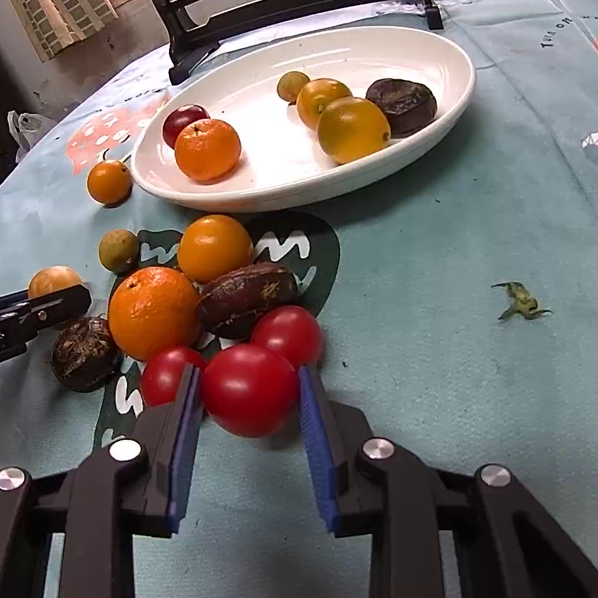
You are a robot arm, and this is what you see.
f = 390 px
- If someone said the orange seen at (213, 243) is farther from the camera than the red tomato seen at (249, 385), would they be right or wrong?
= right
- Would the camera flash's light be stronger by the time it reached the red tomato seen at (249, 385) than at the orange seen at (213, 243)?
= yes
